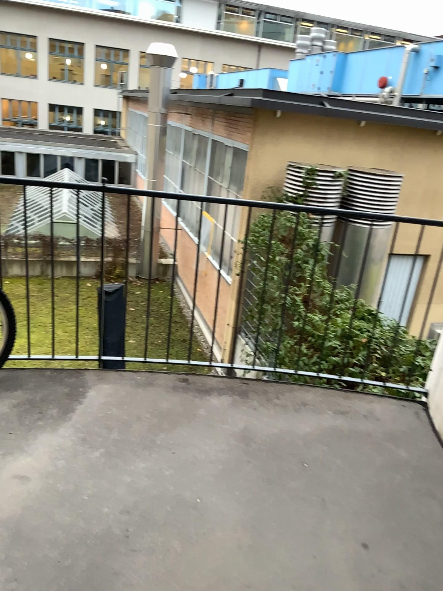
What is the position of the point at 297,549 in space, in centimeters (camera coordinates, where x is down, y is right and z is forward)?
(94, 28, 176)

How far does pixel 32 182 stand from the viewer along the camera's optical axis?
250 centimetres

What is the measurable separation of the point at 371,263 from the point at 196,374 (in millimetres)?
1156

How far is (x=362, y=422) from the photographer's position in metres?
2.54

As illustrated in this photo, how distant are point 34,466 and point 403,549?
146cm

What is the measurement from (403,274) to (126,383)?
1610mm

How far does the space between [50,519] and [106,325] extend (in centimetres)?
114

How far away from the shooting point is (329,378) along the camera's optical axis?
2.84 m

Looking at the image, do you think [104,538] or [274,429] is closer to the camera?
[104,538]

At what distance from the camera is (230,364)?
2.85m

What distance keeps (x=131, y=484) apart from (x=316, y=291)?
141 centimetres

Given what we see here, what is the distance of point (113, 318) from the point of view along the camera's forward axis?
107 inches

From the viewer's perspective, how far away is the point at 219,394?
266 cm

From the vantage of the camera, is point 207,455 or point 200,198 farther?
point 200,198

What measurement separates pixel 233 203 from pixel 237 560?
1.61 m

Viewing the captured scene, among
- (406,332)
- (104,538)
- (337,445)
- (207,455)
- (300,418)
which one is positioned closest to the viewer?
(104,538)

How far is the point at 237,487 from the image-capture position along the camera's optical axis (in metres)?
2.02

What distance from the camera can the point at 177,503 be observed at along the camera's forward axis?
190cm

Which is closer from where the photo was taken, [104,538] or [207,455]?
[104,538]

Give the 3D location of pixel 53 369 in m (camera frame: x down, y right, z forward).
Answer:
(0.44, -0.92, 2.69)

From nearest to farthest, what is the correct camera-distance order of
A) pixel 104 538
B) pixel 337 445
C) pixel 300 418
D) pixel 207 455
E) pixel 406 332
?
pixel 104 538 → pixel 207 455 → pixel 337 445 → pixel 300 418 → pixel 406 332

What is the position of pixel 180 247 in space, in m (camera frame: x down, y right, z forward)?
(-0.23, -0.22, 2.66)

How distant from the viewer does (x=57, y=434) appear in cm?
219
